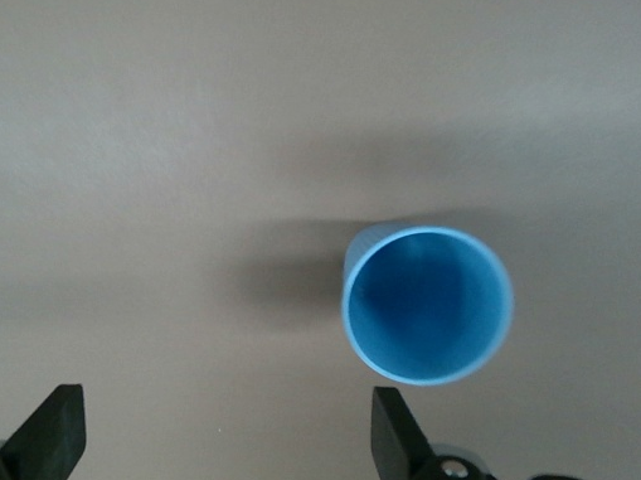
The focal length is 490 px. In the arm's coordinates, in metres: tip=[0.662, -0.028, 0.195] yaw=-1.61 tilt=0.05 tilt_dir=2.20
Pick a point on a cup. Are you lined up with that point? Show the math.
Cup: pixel (426, 300)
Where the gripper would land: (254, 286)
Error right in the picture ≈ 0.117 m
Error up in the picture ≈ -0.006 m
Picture right, in the arm's axes = (cos(yaw), sin(yaw)) = (cos(-1.61), sin(-1.61)) = (-0.039, -0.999)
Picture up, in the arm's axes = (-sin(yaw), cos(yaw)) = (0.999, -0.039)
Move = error right × picture right + error up × picture up = 0.117 × (-0.039, -0.999) + (-0.006) × (0.999, -0.039) = (-0.011, -0.117) m
New position = tip + move = (0.662, -0.028) + (-0.011, -0.117) = (0.651, -0.145) m
Distance to move = √((-0.011)² + (-0.117)²) = 0.118 m
Lined up (within 0.02 m)? 0.118 ≥ 0.02, so no
